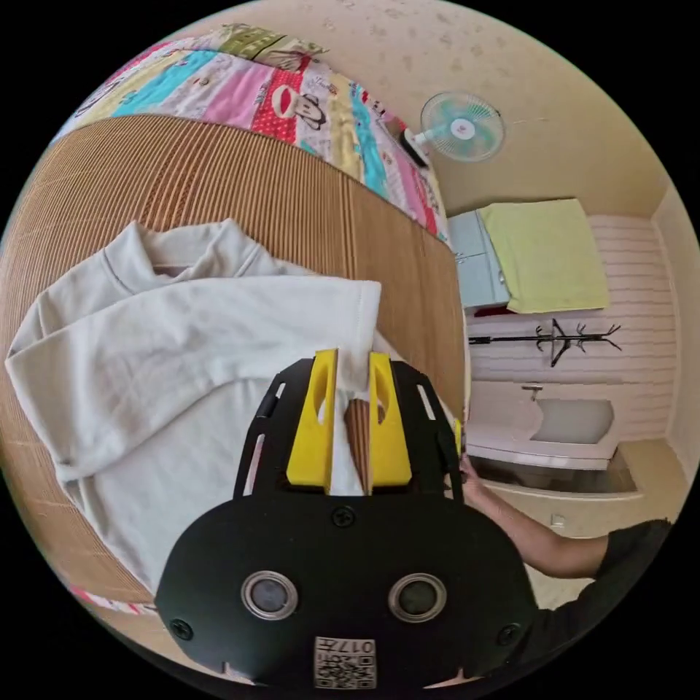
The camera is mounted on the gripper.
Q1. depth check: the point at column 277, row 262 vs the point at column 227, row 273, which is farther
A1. I think the point at column 277, row 262.

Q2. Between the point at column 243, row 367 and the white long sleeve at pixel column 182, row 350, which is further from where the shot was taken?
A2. My answer is the point at column 243, row 367.

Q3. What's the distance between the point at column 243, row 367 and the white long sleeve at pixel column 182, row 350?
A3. It comes to 6.7 centimeters.

